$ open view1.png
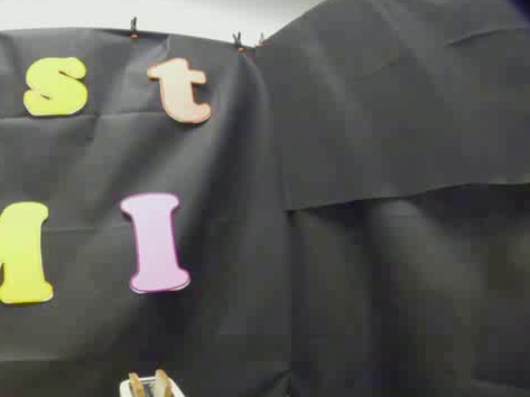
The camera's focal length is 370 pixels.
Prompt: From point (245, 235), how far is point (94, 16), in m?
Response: 1.082

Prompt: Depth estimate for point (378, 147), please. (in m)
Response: 0.948

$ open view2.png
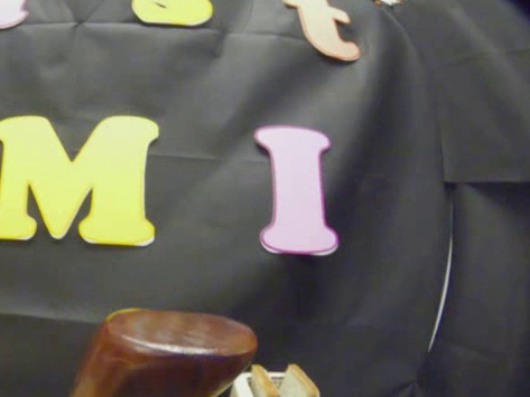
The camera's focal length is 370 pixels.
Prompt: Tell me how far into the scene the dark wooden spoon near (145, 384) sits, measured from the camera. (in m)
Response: 0.060

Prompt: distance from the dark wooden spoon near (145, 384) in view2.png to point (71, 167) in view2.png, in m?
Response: 0.687

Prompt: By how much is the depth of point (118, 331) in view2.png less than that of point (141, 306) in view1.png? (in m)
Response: 0.820

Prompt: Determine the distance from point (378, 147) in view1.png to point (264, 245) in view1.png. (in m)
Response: 0.490

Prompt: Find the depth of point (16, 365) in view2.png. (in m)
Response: 0.504

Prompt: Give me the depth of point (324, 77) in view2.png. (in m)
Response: 0.875

